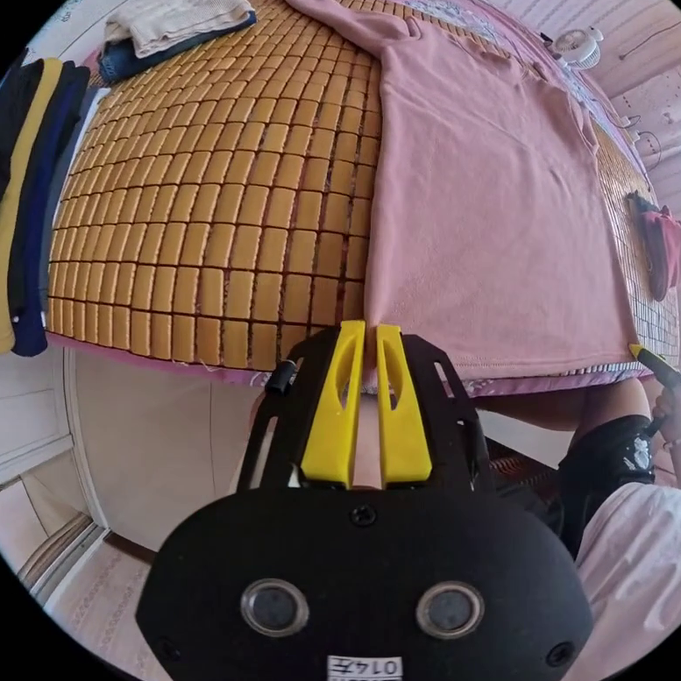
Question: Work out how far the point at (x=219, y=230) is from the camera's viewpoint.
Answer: roughly 24.6 cm

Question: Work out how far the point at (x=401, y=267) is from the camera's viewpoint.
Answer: roughly 27.2 cm

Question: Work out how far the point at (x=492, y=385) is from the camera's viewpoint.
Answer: roughly 30.8 cm

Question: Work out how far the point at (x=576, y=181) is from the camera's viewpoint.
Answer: roughly 32.2 cm

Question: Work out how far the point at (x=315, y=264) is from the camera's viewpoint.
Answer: roughly 26.0 cm

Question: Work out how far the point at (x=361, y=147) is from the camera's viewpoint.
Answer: roughly 26.1 cm

